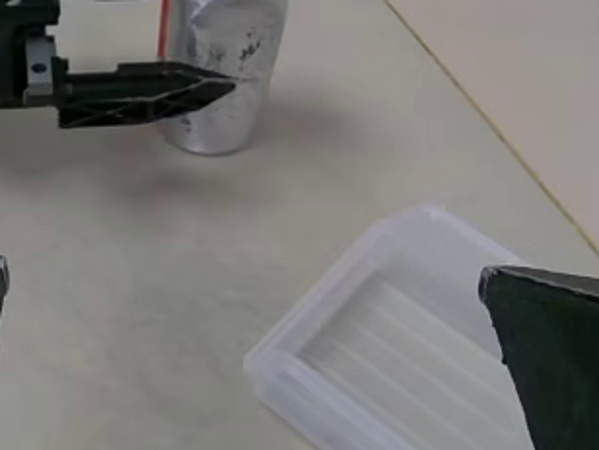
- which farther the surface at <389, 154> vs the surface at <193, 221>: the surface at <389, 154>
